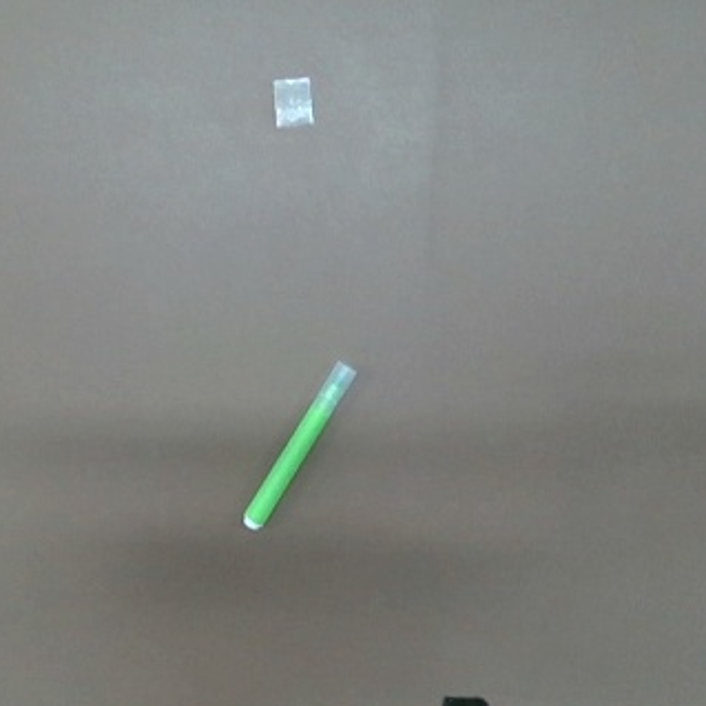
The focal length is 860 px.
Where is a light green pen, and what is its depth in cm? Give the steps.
Location: (268, 494)
Endpoints: (249, 527), (348, 365)
Size in the image = √((348 - 249)² + (527 - 365)²) = 190 px
Physical size ≈ 13.2 cm
Distance from the camera = focal length · physical size / size in the image = 860 · 13.2 / 190 = 59.7 cm
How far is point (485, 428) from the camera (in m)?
0.59
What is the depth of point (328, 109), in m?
0.56
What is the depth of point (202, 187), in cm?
57.2
